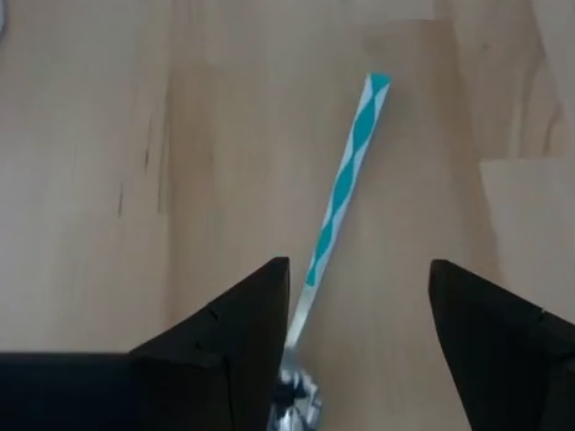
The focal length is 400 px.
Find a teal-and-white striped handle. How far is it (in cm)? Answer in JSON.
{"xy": [379, 81], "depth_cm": 17.7}
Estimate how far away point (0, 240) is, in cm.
16.6
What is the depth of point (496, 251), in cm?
16.9
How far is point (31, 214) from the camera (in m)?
0.169
